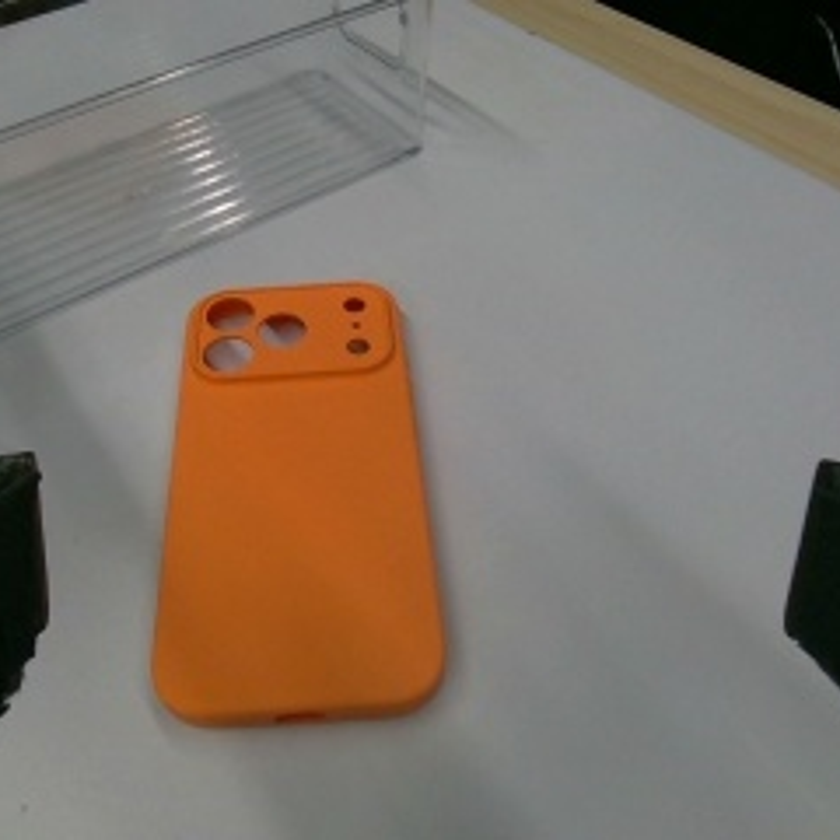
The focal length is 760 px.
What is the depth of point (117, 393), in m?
0.266
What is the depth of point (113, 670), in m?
0.205
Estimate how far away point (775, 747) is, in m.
0.183
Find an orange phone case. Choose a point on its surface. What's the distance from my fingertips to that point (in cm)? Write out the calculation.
Where the fingertips would meet: pixel (400, 464), depth ≈ 11.2 cm
Orange phone case: pixel (299, 614), depth ≈ 20.0 cm
Ahead = object depth − fingertip depth = 20.0 − 11.2 = 8.8 cm
Right of the fingertips ≈ -2.0 cm
Down from the fingertips ≈ 4.5 cm
Straight-line distance = √(ahead² + right² + down²) = √(8.8² + (-2.0)² + 4.5²) = 10.1 cm
